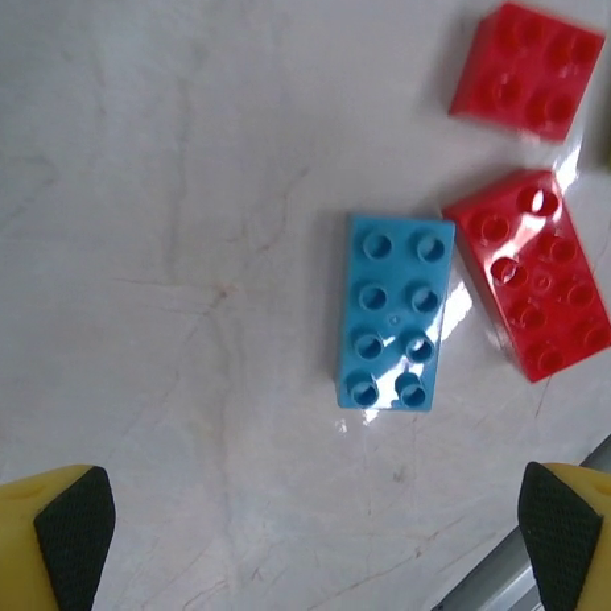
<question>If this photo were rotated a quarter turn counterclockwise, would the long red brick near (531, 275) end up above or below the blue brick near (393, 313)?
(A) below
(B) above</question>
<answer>B</answer>
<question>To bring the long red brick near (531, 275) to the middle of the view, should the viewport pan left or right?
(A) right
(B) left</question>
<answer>A</answer>
